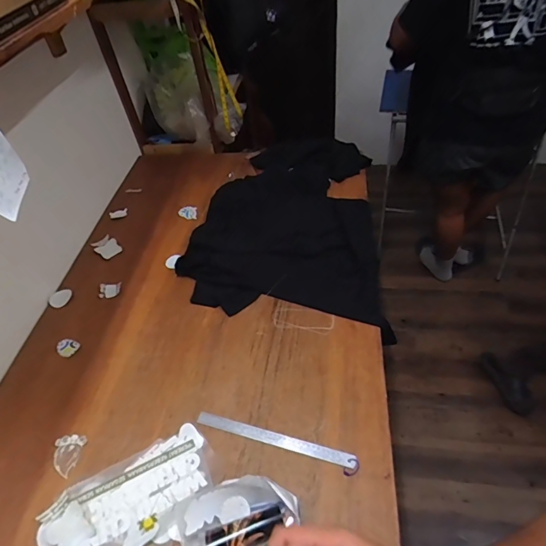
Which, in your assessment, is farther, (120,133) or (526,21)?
(120,133)

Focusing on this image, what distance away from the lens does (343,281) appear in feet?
3.497

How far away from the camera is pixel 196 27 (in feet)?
4.454

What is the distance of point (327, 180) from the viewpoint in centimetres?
142.1

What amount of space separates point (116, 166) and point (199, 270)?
67.5 centimetres

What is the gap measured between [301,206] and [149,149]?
0.735 m

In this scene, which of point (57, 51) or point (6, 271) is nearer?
point (6, 271)

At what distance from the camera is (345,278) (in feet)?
3.507

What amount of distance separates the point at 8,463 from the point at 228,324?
0.545m

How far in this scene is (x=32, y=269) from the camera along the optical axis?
3.623ft

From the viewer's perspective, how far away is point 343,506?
0.737 metres

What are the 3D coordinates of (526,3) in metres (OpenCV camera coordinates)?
(0.785, -0.833, 1.256)

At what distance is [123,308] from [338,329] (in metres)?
0.576

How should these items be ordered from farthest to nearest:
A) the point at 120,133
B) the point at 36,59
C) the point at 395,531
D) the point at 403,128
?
the point at 403,128, the point at 120,133, the point at 36,59, the point at 395,531

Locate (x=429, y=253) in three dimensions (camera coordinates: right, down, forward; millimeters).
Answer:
(840, -104, 2182)

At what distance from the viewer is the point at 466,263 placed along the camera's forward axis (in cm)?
219.1

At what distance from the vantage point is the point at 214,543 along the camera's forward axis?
0.654 meters

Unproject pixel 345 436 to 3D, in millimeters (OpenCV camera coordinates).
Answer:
(147, 331, 824)

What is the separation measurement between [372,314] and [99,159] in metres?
1.070

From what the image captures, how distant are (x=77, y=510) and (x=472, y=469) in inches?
54.38

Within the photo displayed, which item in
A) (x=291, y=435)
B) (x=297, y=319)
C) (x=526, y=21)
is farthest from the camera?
(x=526, y=21)

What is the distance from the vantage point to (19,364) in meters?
1.023

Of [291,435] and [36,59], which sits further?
[36,59]
